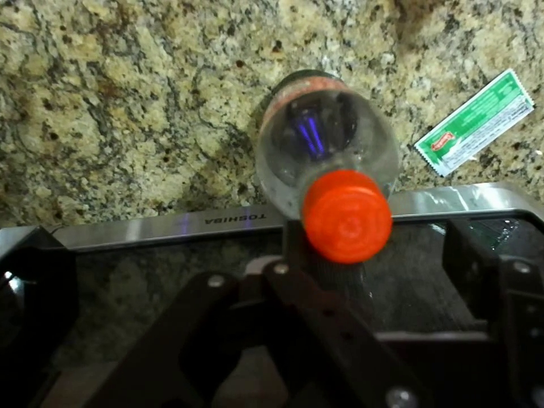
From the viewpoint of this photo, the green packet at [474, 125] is 342 mm away.
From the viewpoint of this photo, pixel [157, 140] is 362 mm away.
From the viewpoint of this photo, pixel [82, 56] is 336 mm away.
